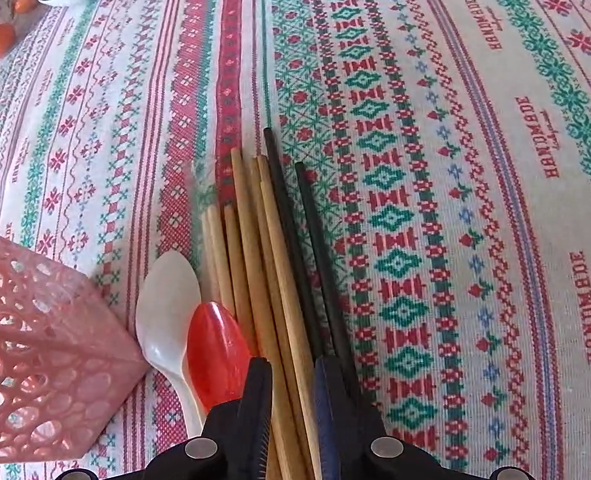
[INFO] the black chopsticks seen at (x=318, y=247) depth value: 6.1 in
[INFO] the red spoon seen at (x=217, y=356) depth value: 5.6 in
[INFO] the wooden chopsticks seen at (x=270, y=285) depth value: 6.0 in
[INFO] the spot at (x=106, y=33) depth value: 10.6 in
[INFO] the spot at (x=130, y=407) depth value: 6.3 in
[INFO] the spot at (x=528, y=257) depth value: 5.1 in
